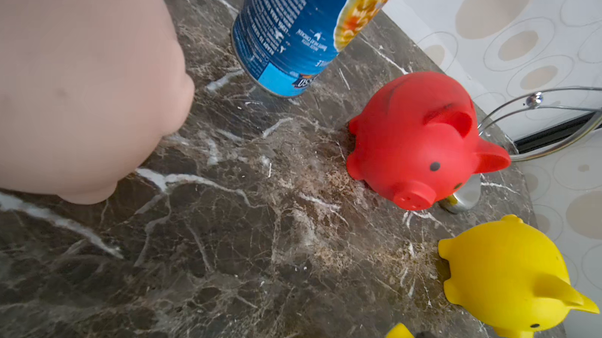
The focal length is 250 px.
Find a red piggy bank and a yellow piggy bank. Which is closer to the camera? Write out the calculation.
Red piggy bank: pixel (420, 149), depth ≈ 19.5 cm
Yellow piggy bank: pixel (507, 283), depth ≈ 24.9 cm
Comparison: 19.5 < 24.9
Answer: red piggy bank
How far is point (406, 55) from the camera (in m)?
0.416
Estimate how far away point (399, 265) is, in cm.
27.1
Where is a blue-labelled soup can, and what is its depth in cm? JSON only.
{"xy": [300, 20], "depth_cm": 16.9}
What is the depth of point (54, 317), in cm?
11.9
